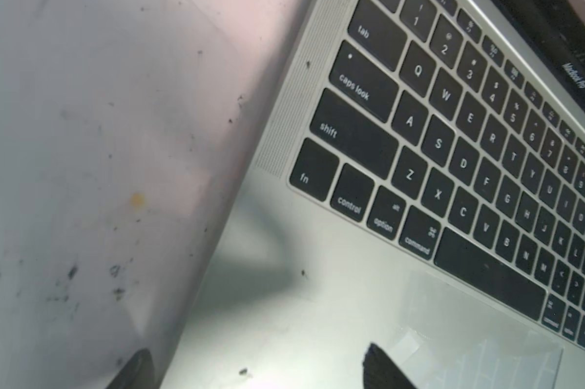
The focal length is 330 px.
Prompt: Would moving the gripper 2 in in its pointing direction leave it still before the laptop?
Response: Yes.

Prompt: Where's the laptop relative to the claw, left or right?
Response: Right.

